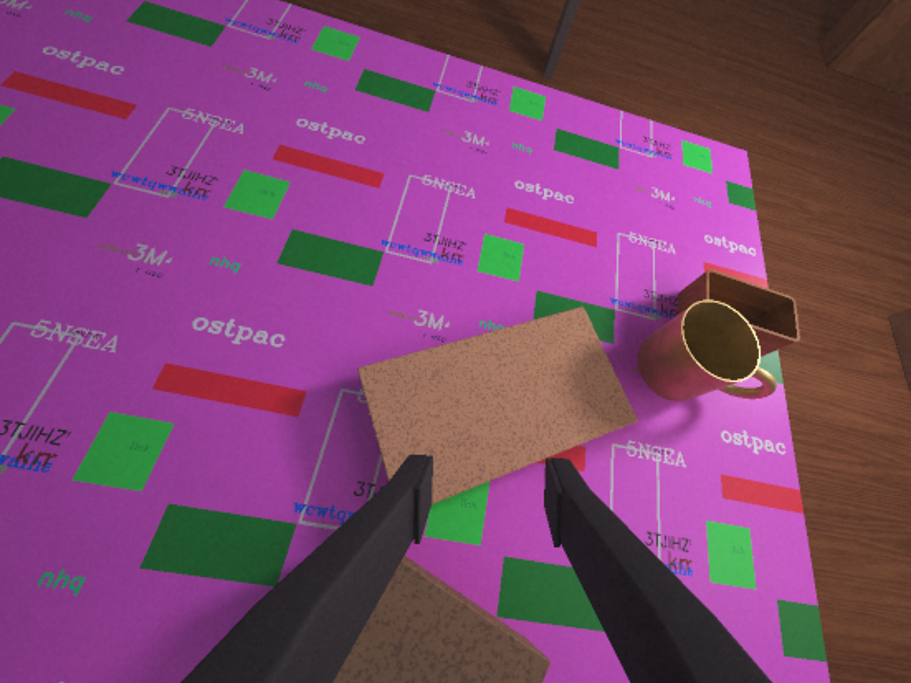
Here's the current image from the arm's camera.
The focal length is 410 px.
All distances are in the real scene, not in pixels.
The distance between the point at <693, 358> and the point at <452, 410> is 7.6 in.
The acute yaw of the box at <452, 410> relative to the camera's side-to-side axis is 19 degrees.
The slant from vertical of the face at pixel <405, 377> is 90 degrees.
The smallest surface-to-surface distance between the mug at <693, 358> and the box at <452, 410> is 1.6 in.
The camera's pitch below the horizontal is 67 degrees.
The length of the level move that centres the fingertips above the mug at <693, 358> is 9.7 in.
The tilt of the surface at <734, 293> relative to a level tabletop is 90 degrees.
